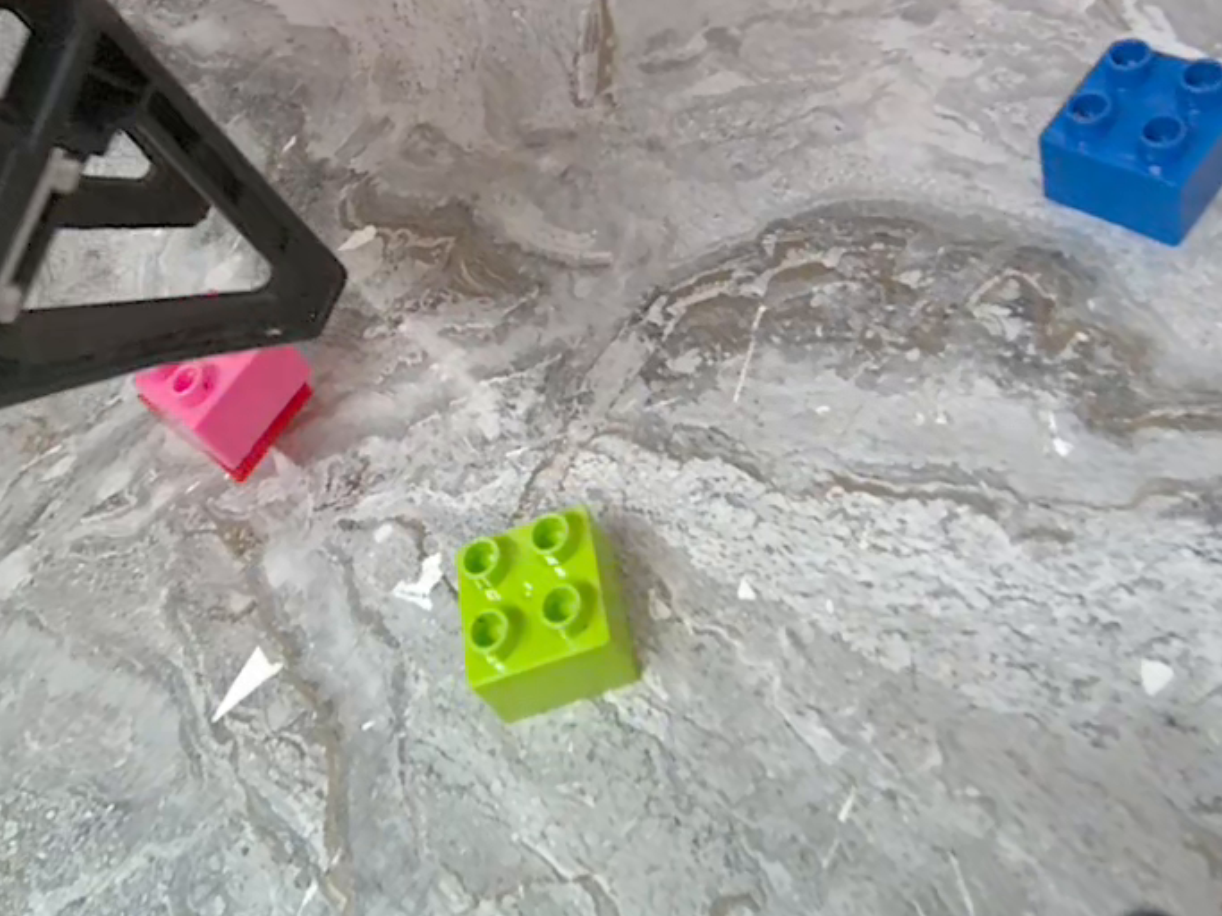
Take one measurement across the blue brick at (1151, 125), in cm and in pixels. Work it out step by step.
Real size ~ 3.7 cm
Edge pixels: (1115, 222), (1176, 59)
Size in the image = sqrt((1176 - 1115)**2 + (222 - 59)**2) = 174 px
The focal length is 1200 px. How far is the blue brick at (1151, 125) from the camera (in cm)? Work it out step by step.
Distance = focal length * real size / size in the image = 1200 * 3.7 / 174 = 25.5 cm
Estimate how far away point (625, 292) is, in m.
0.323
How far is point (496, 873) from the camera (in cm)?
24.7
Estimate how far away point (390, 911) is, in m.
0.251
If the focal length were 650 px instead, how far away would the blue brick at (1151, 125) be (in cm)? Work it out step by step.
Distance = focal length * real size / size in the image = 650 * 3.7 / 174 = 13.8 cm
